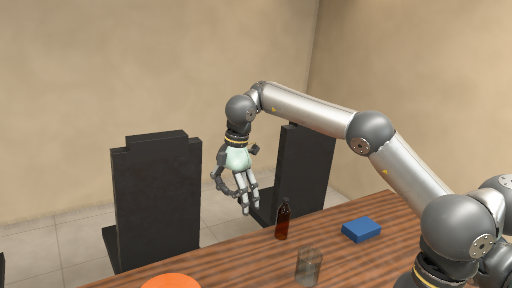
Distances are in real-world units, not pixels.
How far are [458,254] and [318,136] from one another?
1.662 m

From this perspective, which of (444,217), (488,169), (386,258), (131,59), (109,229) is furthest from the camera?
(131,59)

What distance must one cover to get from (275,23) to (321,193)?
1.874m

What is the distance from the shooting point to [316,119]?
75.8cm

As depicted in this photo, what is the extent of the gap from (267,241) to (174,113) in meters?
1.833

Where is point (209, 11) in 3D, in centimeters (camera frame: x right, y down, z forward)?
(-40.0, -114.1, 295.4)

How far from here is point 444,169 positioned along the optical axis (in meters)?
2.651

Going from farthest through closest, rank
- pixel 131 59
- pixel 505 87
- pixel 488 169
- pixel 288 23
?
pixel 288 23 > pixel 131 59 > pixel 488 169 > pixel 505 87

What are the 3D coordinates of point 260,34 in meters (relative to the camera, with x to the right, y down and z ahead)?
(0.043, -1.054, 3.303)

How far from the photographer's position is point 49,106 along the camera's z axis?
2574 mm

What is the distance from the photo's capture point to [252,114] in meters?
0.814

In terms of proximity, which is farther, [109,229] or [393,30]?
[393,30]

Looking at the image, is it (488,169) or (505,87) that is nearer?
(505,87)

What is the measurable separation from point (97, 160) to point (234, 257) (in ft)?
6.221

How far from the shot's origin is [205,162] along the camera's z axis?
351.6 cm

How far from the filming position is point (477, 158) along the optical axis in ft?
7.993

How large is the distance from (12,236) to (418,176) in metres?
2.969

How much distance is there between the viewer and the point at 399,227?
6.145ft

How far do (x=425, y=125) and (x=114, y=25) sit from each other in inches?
100.05

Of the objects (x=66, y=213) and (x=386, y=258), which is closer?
(x=386, y=258)

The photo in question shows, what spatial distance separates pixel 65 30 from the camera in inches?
96.43

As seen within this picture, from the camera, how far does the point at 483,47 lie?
7.572ft

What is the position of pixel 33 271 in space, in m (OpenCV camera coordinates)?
(-1.499, 0.859, 2.312)
